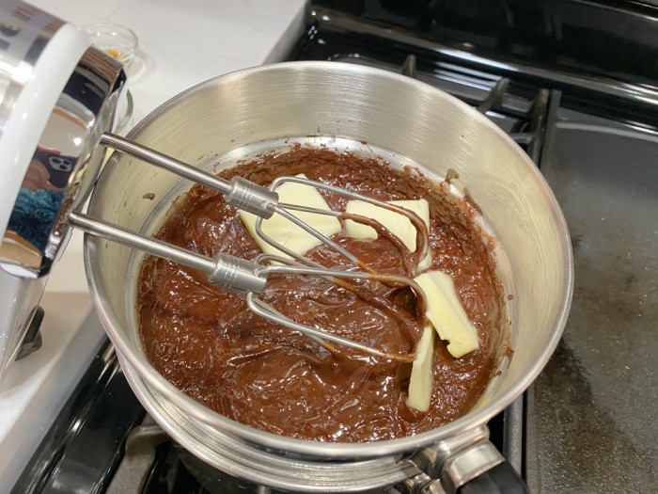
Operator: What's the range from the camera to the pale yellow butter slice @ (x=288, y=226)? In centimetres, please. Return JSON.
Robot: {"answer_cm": 47.1}
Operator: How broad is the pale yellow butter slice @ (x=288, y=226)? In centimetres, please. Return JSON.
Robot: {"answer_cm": 3.9}
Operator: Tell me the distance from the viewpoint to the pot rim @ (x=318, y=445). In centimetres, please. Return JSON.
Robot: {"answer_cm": 33.4}
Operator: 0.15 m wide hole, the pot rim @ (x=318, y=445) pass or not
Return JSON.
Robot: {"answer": false}
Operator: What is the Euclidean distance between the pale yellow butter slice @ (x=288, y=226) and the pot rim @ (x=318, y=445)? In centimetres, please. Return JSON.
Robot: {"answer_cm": 16.4}
